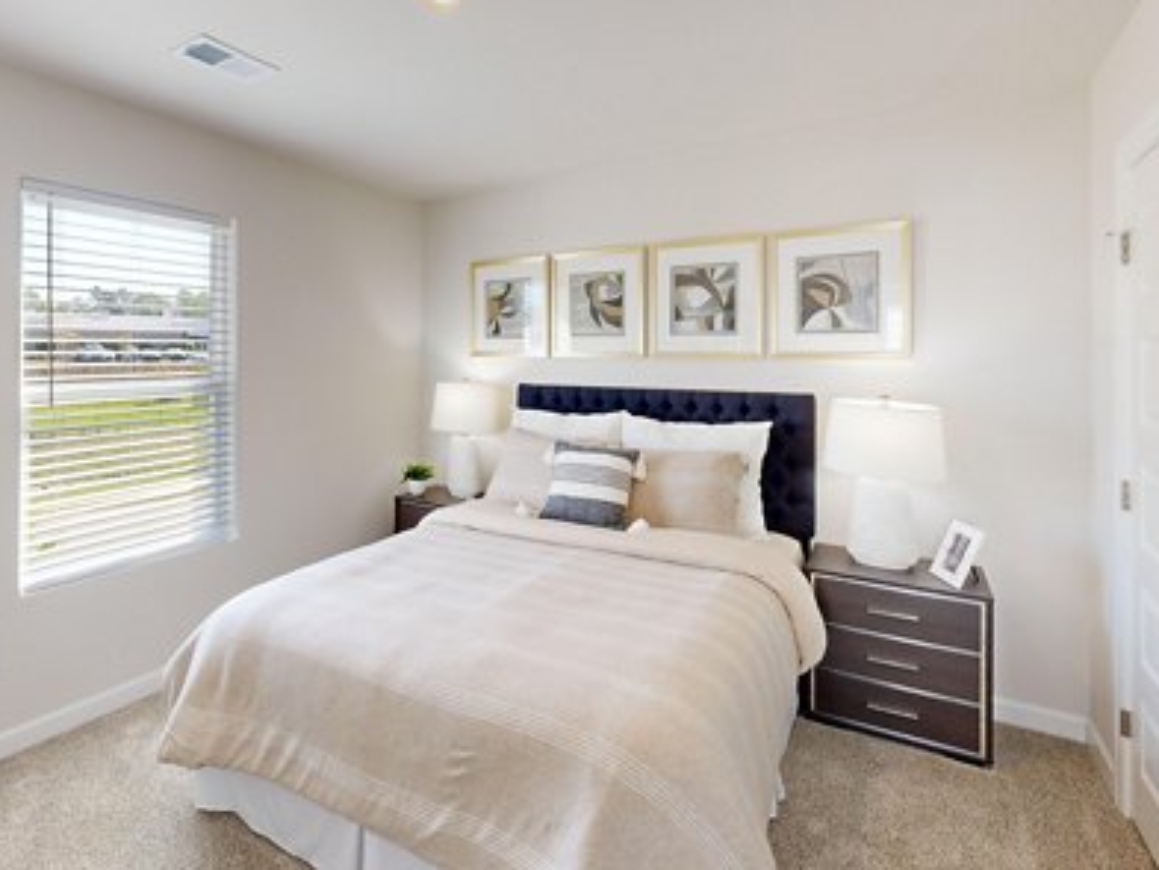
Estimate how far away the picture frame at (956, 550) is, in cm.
255.1
